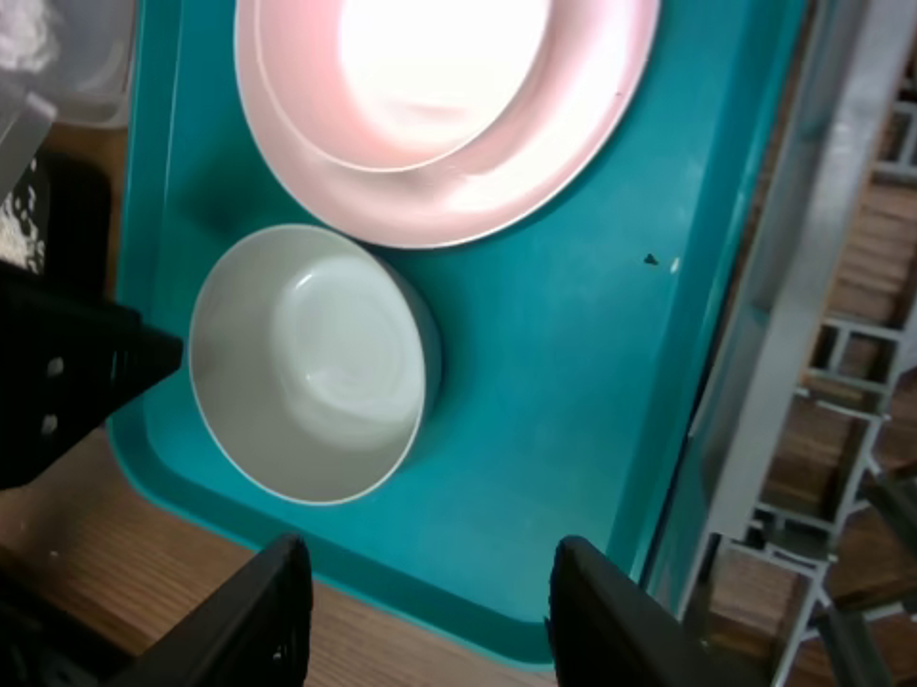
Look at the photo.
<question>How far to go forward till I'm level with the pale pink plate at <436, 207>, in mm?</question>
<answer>196 millimeters</answer>
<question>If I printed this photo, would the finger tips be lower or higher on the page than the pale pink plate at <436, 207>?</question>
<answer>Lower</answer>
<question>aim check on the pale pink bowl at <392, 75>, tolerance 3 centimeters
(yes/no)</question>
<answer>No</answer>
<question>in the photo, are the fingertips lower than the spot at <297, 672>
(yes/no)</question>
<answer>No</answer>
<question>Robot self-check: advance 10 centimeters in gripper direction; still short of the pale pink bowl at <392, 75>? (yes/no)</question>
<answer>Yes</answer>
